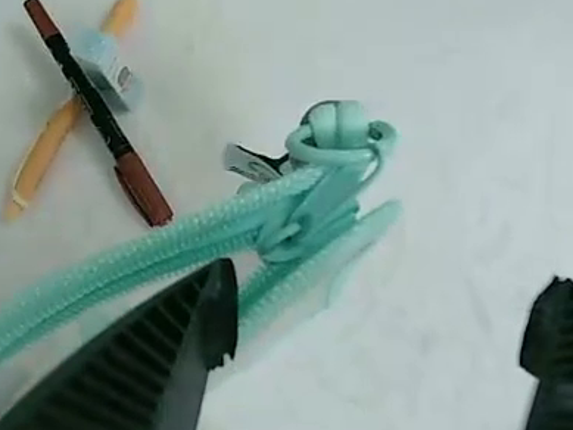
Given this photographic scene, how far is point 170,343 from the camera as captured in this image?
108 mm

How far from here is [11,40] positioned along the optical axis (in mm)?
359

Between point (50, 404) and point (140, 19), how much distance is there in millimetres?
302

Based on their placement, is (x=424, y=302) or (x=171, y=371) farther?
(x=424, y=302)

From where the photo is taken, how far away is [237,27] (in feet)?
1.172

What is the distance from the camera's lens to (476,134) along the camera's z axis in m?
0.342

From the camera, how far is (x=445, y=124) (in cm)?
34.4

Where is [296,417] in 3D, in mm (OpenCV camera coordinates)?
(5, 96, 320)

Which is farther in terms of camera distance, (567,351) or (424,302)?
(424,302)

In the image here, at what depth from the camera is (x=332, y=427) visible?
12.53 inches

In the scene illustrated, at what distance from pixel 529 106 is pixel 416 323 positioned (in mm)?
127

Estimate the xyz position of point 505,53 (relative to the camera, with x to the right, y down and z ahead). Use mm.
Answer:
(117, -86, 350)

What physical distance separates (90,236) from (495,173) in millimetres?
208

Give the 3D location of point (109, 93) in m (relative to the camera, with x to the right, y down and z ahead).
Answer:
(-0.094, -0.065, 0.351)

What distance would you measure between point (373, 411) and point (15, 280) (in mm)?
187

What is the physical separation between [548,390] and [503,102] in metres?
0.274

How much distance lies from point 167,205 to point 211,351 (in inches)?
8.64

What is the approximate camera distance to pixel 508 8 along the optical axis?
355 mm

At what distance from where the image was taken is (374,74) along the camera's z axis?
1.148 feet

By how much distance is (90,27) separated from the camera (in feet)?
1.179

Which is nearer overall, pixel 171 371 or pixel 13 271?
pixel 171 371
